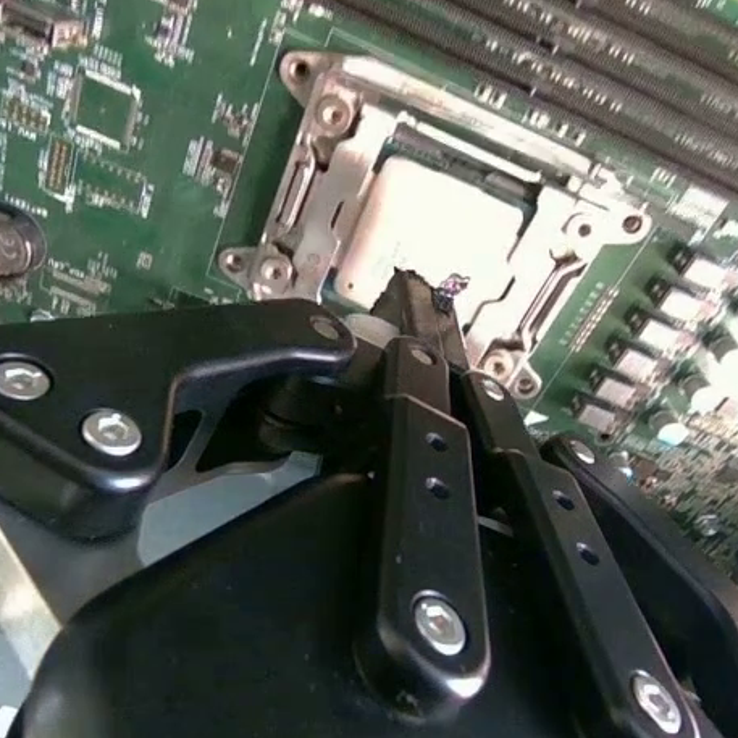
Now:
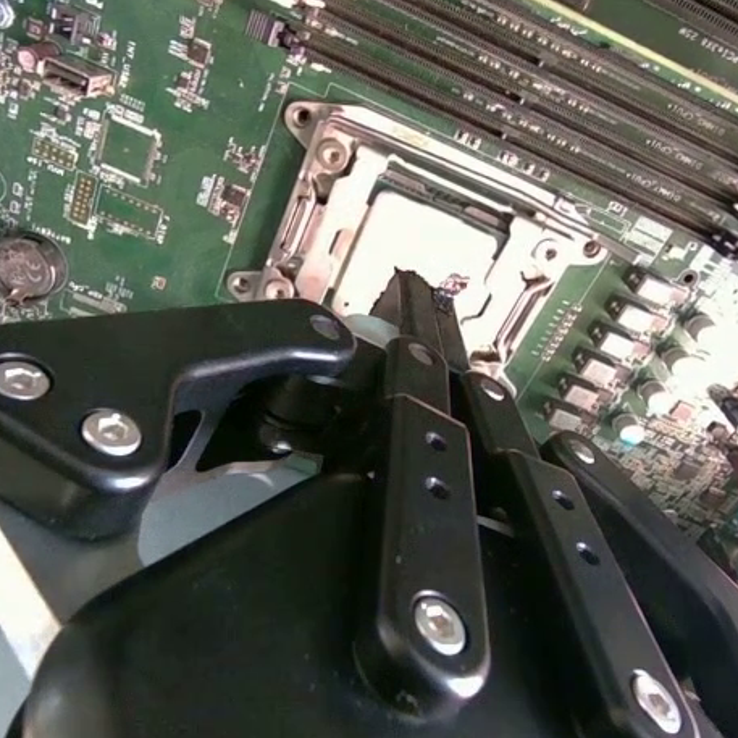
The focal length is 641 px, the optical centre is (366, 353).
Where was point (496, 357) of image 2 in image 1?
[519, 346]
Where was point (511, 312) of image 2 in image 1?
[537, 295]
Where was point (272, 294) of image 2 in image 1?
[267, 273]
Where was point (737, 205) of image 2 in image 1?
out of view
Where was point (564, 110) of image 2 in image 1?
[604, 60]
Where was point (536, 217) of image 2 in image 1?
[569, 186]
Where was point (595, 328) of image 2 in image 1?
[633, 315]
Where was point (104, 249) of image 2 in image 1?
[83, 223]
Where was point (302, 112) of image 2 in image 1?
[300, 64]
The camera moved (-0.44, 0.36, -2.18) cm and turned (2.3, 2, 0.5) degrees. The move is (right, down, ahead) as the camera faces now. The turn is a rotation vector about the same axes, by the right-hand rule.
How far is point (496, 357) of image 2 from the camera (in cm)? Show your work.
Match in image 1: (519, 346)
Lens distortion: small
Without the rotation = (519, 346) rotated by (-2.3, -2, -0.5) degrees = (496, 370)
Disparity in y = 370 - 357 = 13 px
Pixels from centre = 370 - 353 = 17 px
Depth = (focal length × move down - pixels from centre × move ahead) / disparity = (641 × 0.36 - 17 × (-2.18)) / 13 = (230.76 - (-37.06)) / 13 = 267.82 / 13 = 20.6 cm
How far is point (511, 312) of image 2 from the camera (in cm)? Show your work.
Match in image 1: (537, 295)
Lens distortion: small
Without the rotation = (537, 295) rotated by (-2.3, -2, -0.5) degrees = (512, 320)
Disparity in y = 320 - 312 = 8 px, too small to triangulate
Depth by eye ≈ 19.9 cm
